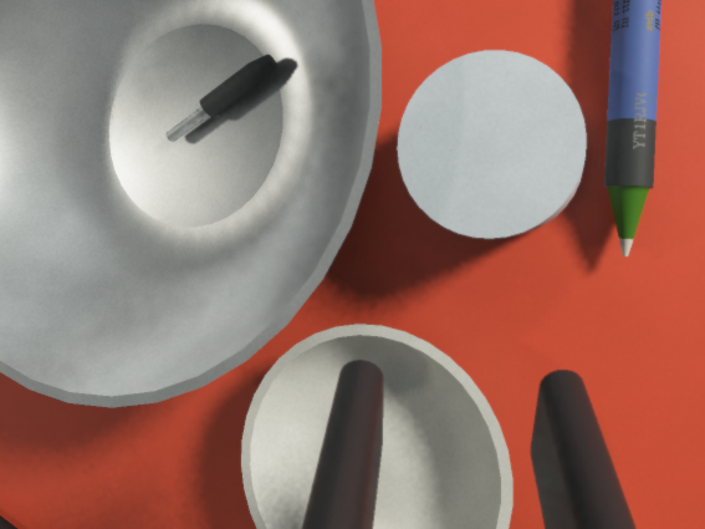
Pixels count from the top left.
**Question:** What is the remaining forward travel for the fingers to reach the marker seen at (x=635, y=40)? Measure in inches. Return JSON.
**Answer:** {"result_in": 2.7}

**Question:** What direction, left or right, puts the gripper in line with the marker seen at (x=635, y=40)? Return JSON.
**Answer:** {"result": "right"}

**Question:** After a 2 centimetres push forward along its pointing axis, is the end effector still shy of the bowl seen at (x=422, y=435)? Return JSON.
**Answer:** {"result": true}

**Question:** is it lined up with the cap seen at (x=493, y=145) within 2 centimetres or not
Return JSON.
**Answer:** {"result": false}

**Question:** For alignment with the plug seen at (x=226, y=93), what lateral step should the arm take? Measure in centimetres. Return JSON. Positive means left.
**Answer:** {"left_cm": 7.3}

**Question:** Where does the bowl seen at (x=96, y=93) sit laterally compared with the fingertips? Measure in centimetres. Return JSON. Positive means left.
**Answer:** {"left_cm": 13.1}

